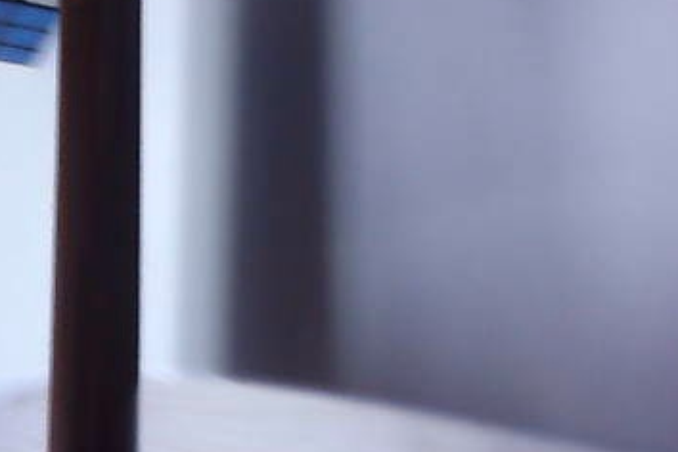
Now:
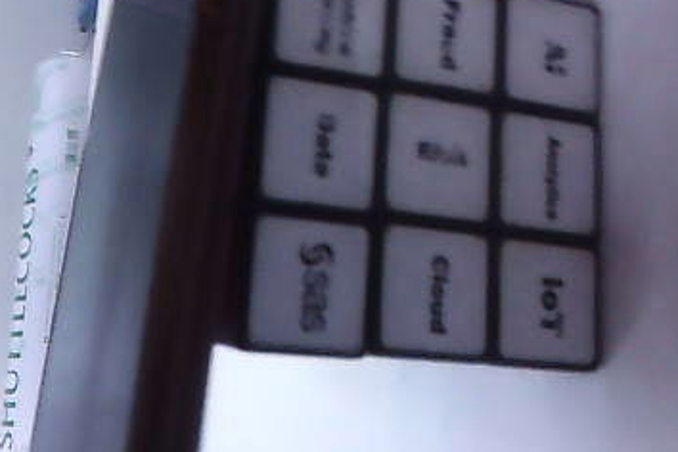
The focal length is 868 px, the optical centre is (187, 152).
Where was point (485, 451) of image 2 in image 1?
[50, 81]
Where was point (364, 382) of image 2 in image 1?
[27, 97]
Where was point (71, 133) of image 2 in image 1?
out of view
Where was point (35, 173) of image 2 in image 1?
out of view
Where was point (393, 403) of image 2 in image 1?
[33, 95]
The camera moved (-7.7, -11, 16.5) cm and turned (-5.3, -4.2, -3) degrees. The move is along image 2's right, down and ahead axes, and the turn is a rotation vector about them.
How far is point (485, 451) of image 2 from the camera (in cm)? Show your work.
Match in image 1: (50, 81)
Lens distortion: small
Corrected for the turn = (50, 81) rotated by (5.3, 4.2, 3) degrees = (119, -5)
Shift in y = -5 - 451 = -456 px
Pixels from centre = -5 - 152 = -157 px
Depth = (focal length * move down - pixels from centre * move ahead) / shift = (868 * (-11) - (-157) * 16.5) / (-456) = (-9548 - (-2590.5)) / (-456) = -6957.5 / (-456) = 15.3 cm
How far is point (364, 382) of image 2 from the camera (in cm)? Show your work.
Match in image 1: (27, 97)
Lens distortion: small
Corrected for the turn = (27, 97) rotated by (5.3, 4.2, 3) degrees = (96, 10)
Shift in y = 10 - 382 = -372 px
Pixels from centre = 10 - 152 = -142 px
Depth = (focal length * move down - pixels from centre * move ahead) / shift = (868 * (-11) - (-142) * 16.5) / (-372) = (-9548 - (-2343)) / (-372) = -7205 / (-372) = 19.4 cm
